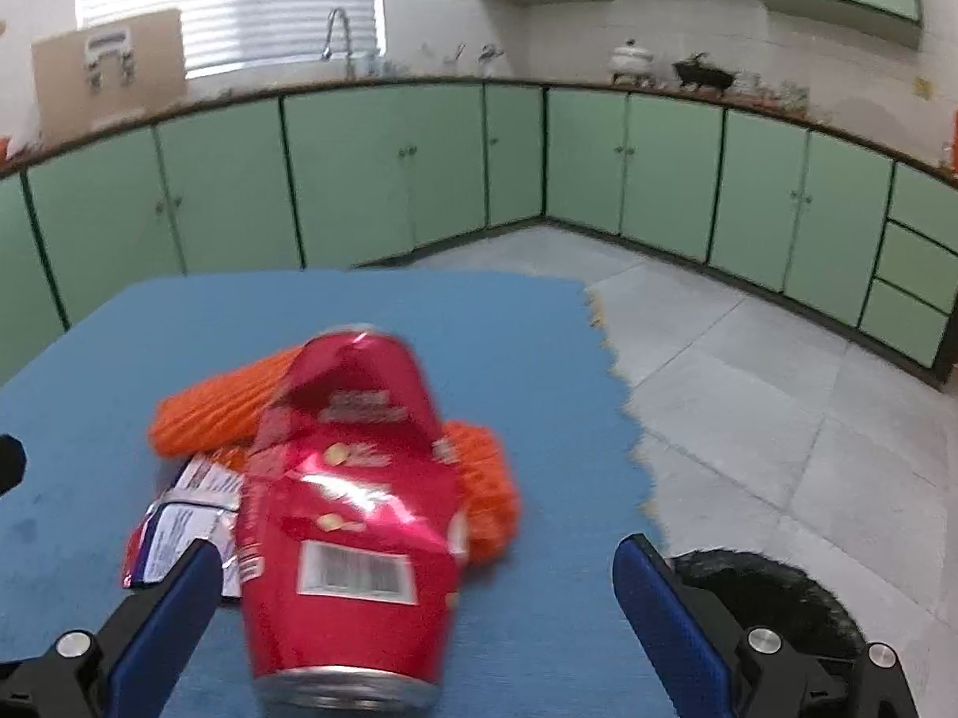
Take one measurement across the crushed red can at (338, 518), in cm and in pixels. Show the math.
True span ≈ 8.2 cm
Edges: (237, 518), (464, 518)
Span in pixels = 464 − 237 = 227 px
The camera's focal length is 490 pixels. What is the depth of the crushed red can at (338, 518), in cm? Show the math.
Distance from the camera = focal length × true span / span in pixels = 490 × 8.2 / 227 = 17.7 cm
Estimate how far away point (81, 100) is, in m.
1.057
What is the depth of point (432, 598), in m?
0.145
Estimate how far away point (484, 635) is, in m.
0.166
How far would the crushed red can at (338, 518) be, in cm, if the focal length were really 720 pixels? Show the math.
Distance from the camera = focal length × true span / span in pixels = 720 × 8.2 / 227 = 26.0 cm
